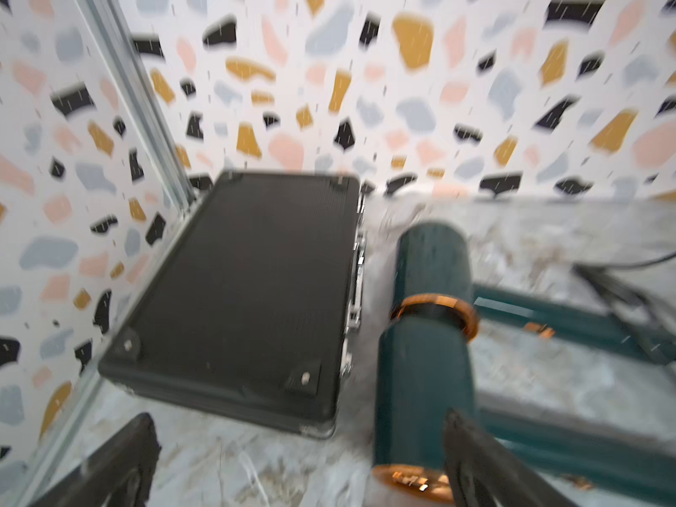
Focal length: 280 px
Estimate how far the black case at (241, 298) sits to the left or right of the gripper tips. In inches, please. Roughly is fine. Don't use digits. Two inches to the left
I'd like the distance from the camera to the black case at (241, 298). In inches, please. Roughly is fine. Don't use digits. Eleven inches
